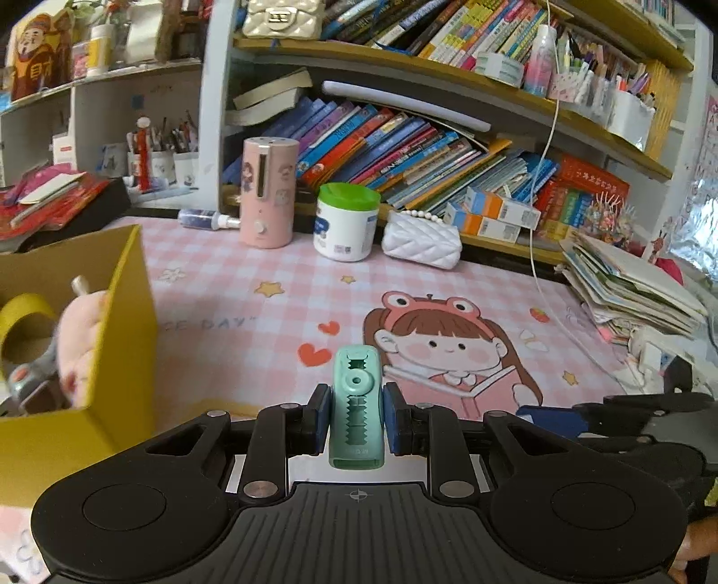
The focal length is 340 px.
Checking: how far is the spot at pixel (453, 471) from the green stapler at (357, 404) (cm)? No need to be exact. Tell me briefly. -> 8 cm
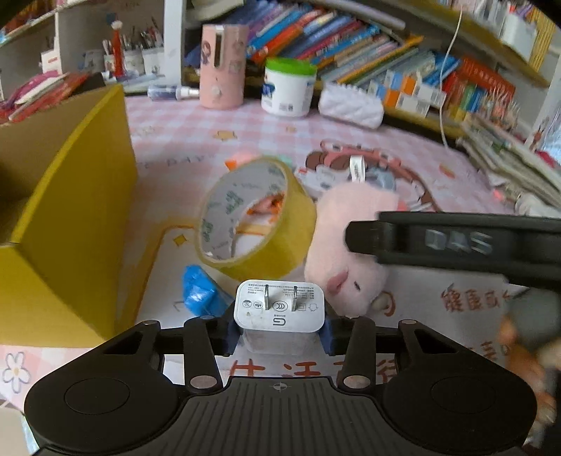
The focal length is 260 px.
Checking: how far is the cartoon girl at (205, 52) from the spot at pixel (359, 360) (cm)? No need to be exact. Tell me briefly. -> 49 cm
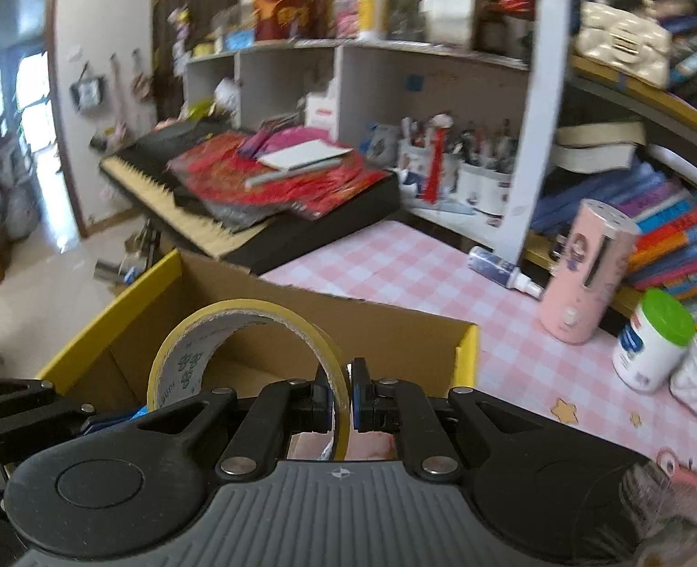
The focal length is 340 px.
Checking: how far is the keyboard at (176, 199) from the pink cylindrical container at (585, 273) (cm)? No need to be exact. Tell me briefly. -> 62 cm
